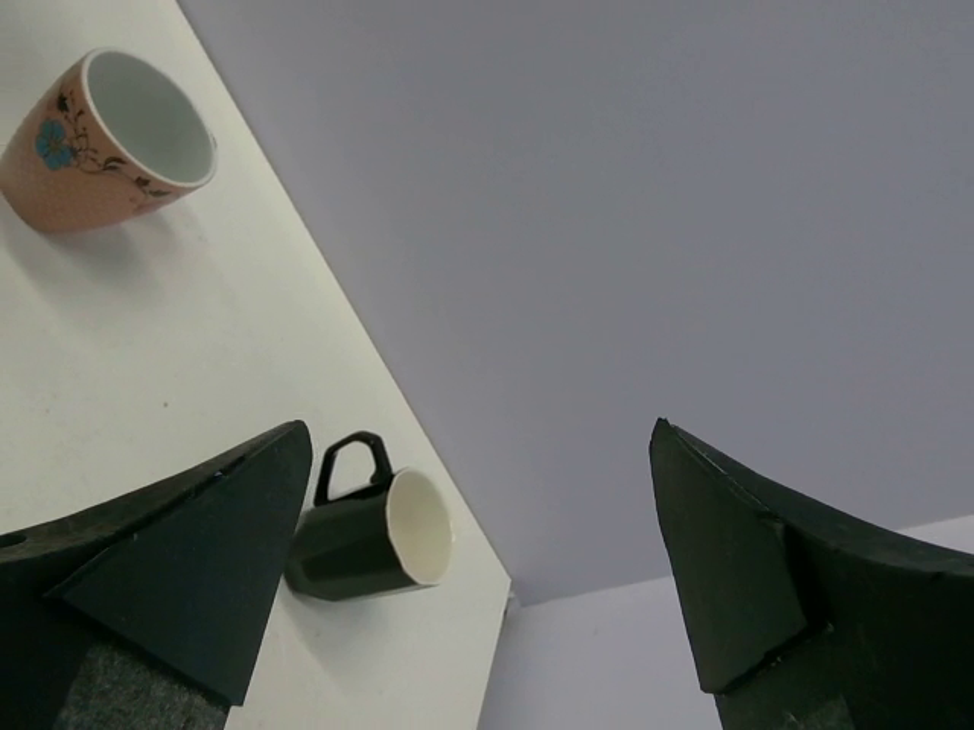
quick one: gripper goes right, does it move away from the cup seen at (x=113, y=145)? Answer yes or no.
Yes

Is the black mug seen at (x=373, y=540) out of reach for the gripper fingertips if they can only go 0.46 m in a straight line? Answer yes or no.
No

On screen, must the cup seen at (x=113, y=145) move down or up to reach the black mug seen at (x=373, y=540)?
Down

